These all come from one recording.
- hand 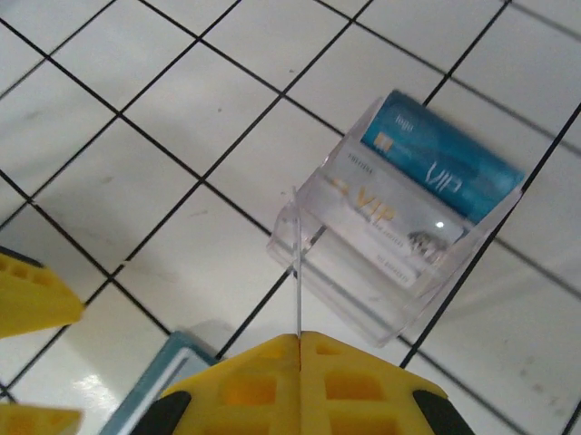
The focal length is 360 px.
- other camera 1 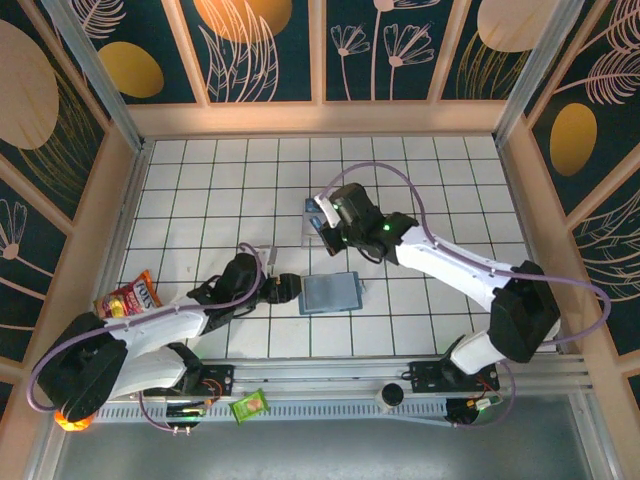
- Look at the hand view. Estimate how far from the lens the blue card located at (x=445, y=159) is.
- 8.3 inches.
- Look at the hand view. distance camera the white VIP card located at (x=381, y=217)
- 8.8 inches, roughly.
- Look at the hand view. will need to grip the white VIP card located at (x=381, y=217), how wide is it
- I'd say 2.3 inches.
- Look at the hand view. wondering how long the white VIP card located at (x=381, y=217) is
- Around 3.6 inches long.
